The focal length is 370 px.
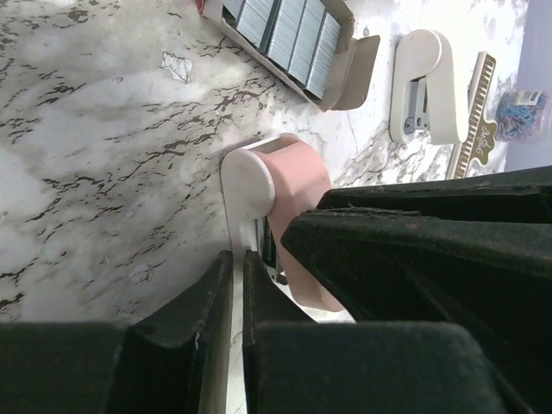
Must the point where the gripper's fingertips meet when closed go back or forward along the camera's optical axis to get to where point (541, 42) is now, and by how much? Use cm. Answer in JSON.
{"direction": "forward", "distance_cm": 32.7}

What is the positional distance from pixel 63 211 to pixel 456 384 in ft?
0.334

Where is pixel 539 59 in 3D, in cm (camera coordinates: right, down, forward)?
(32.9, -18.5, 48.3)

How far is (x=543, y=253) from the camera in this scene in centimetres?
6.9

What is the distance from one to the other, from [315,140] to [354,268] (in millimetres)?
95

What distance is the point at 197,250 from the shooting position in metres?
0.140

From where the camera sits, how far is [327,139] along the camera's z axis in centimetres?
19.1

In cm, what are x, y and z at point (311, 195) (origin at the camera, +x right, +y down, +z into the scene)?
(1.2, -0.4, 12.9)

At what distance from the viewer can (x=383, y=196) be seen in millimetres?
110

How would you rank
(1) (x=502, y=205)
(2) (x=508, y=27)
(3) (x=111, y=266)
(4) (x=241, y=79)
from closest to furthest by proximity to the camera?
(1) (x=502, y=205) < (3) (x=111, y=266) < (4) (x=241, y=79) < (2) (x=508, y=27)

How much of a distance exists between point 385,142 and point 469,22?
0.518 ft

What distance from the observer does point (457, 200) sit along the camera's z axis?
0.099 m

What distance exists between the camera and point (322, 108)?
16.8 centimetres

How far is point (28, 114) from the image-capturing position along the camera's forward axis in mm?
90

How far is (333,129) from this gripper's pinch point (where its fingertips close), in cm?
8.7

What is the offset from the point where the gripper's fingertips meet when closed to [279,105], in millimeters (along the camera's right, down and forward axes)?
(16, -63, 10)

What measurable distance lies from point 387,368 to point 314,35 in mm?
151

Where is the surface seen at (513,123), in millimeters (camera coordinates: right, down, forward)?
(266, -93, 431)

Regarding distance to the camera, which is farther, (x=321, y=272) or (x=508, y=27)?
(x=508, y=27)

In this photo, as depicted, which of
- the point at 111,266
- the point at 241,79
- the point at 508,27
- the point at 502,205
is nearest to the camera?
the point at 502,205

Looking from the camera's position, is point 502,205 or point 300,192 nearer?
point 502,205

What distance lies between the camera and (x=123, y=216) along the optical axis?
11.4cm

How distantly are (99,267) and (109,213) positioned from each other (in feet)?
0.056

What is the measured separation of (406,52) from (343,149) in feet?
0.240

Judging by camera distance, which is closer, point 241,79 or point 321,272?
point 321,272

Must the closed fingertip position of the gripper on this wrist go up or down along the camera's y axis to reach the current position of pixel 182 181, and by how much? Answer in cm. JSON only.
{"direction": "up", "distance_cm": 2.9}

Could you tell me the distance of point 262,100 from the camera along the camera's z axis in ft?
0.493
